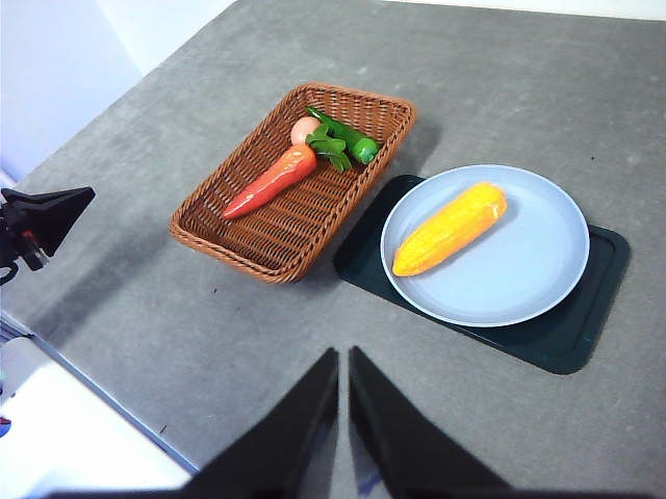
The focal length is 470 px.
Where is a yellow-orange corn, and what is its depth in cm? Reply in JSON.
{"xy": [451, 227], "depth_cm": 46.1}
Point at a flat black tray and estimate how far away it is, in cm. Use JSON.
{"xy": [583, 342], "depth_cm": 40.5}
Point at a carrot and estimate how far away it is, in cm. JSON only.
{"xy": [270, 181], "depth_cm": 57.0}
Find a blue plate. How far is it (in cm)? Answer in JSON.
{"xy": [530, 265], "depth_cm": 45.8}
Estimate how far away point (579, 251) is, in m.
0.439
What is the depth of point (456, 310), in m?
0.450
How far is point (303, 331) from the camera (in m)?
0.485
